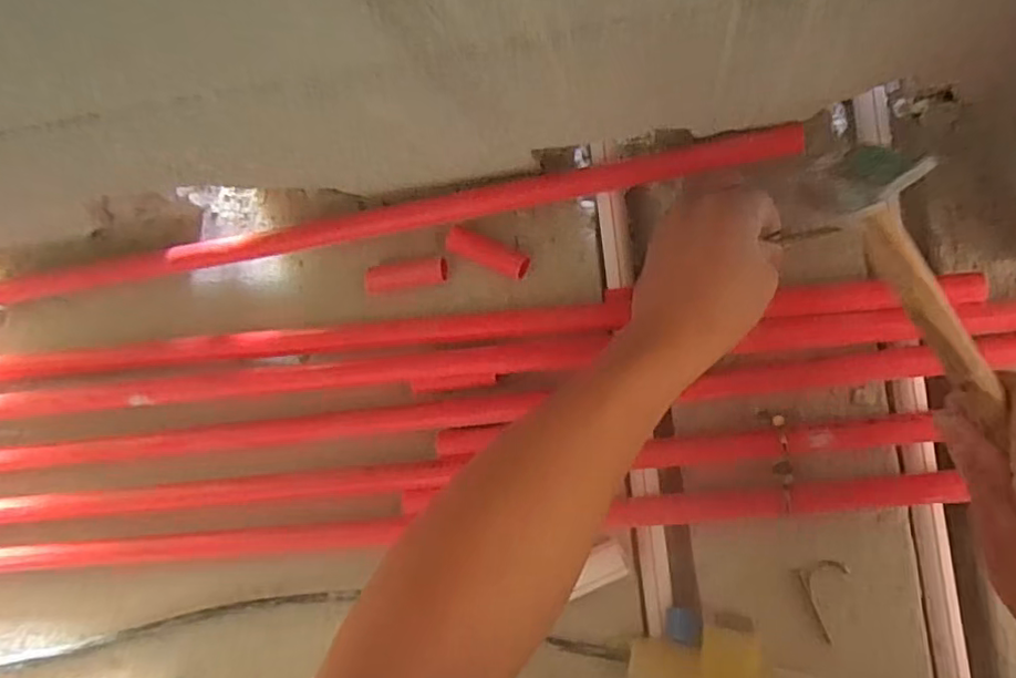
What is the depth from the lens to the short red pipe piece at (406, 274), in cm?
50.0
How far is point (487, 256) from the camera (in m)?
0.47
